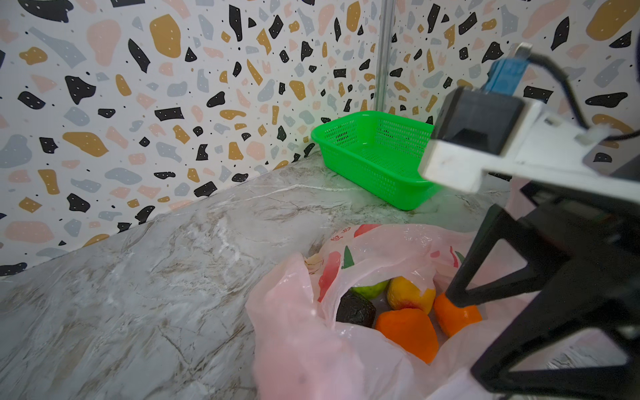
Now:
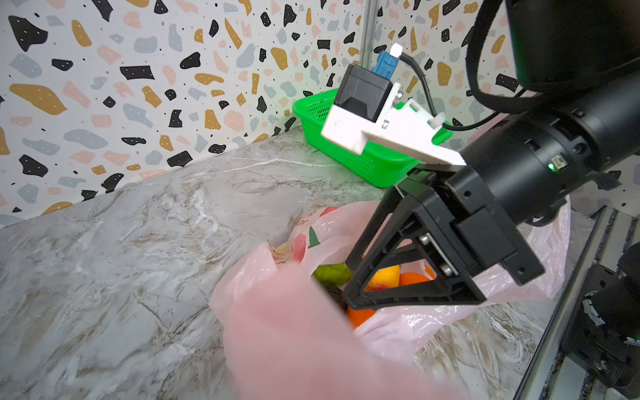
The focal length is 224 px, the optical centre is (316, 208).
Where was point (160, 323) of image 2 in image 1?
[181, 359]
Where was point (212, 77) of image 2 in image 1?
[235, 112]
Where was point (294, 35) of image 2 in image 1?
[311, 68]
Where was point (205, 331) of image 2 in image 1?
[225, 368]
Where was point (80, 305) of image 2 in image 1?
[109, 337]
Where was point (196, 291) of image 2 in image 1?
[217, 324]
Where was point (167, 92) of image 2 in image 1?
[195, 129]
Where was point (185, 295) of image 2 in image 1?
[206, 328]
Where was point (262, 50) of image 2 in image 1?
[281, 84]
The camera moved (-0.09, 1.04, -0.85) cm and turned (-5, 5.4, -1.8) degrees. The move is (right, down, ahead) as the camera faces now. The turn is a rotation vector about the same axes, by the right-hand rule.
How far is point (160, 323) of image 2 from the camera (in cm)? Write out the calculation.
Same point in image 1: (181, 359)
Lens distortion: small, but non-square pixels can throw off triangulation
Depth by eye ≈ 30.8 cm
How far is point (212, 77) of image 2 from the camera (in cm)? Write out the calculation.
Same point in image 1: (235, 112)
Lens distortion: small, but non-square pixels can throw off triangulation
Depth by eye ≈ 54.3 cm
